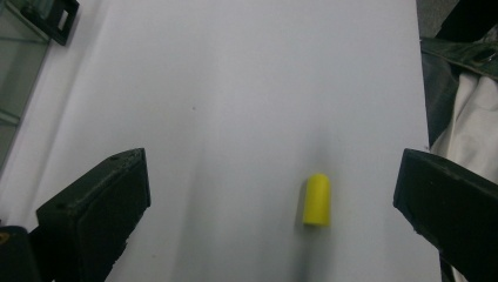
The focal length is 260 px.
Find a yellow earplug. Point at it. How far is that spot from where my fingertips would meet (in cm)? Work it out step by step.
Where the fingertips would meet: at (270, 158), depth: about 11.4 cm
Yellow earplug: at (317, 201), depth: about 11.9 cm
Ahead = object depth - fingertip depth = 11.9 - 11.4 = 0.5 cm
Right of the fingertips: about 2.2 cm
Down from the fingertips: about 2.1 cm
Straight-line distance = sqrt(ahead^2 + right^2 + down^2) = sqrt(0.5^2 + 2.2^2 + 2.1^2) = 3.1 cm
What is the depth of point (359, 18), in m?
0.16
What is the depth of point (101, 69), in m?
0.14
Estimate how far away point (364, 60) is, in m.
0.15
